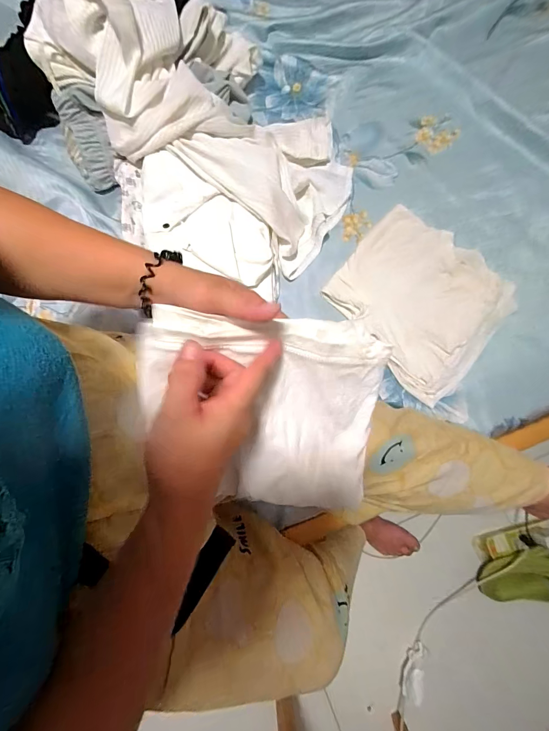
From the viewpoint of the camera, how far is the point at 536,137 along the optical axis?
64.1 cm

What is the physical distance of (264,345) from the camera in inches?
11.16

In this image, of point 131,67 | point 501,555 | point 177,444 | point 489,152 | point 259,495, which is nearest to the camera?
point 177,444

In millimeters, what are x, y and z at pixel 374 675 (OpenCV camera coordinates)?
(230, 712, 744)

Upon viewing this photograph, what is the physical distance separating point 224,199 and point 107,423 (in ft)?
1.386

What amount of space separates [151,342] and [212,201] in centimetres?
37.1

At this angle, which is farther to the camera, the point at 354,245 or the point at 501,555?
the point at 501,555

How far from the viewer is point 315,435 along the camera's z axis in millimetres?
325

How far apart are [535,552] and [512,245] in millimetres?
701

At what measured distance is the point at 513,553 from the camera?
0.773 m

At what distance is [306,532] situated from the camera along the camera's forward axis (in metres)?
0.491

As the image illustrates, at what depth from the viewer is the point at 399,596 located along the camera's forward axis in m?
0.816

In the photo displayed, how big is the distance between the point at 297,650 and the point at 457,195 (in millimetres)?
768

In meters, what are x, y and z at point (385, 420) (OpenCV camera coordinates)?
(0.135, 0.068, 0.395)

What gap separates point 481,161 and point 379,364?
589 millimetres

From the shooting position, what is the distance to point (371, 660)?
0.757 metres

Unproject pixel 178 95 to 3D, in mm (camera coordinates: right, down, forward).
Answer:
(-155, -433, 520)

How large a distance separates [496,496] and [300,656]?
12.94 inches

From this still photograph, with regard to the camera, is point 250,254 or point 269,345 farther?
point 250,254

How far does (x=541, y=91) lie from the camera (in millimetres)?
672

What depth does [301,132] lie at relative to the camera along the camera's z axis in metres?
0.603

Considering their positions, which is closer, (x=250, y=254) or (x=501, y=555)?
(x=250, y=254)

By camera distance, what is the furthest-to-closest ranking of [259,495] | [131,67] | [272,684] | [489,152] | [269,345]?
[489,152] > [131,67] > [272,684] > [259,495] > [269,345]
